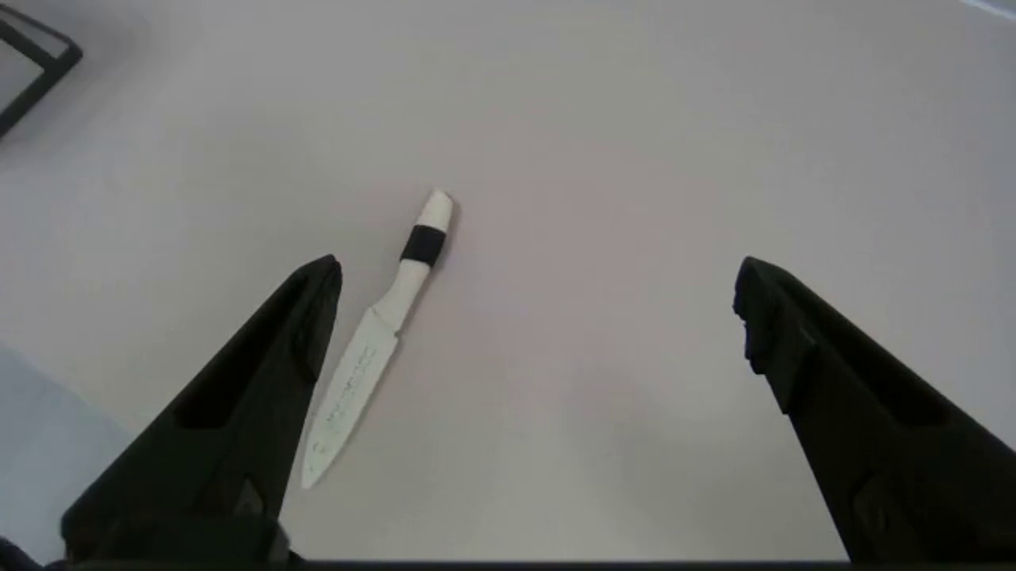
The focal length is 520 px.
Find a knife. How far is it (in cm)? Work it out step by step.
Pixel: (378, 337)
Opposite edges: (302, 478), (452, 198)
Size in pixels = sqrt((452 - 302)^2 + (478 - 198)^2) = 318 px
Actual size ≈ 19.4 cm
Depth = focal length * actual size / size in pixels = 520 * 19.4 / 318 = 31.7 cm
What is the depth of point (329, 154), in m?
0.36
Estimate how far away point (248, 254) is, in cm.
34.1
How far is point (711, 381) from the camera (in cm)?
31.5
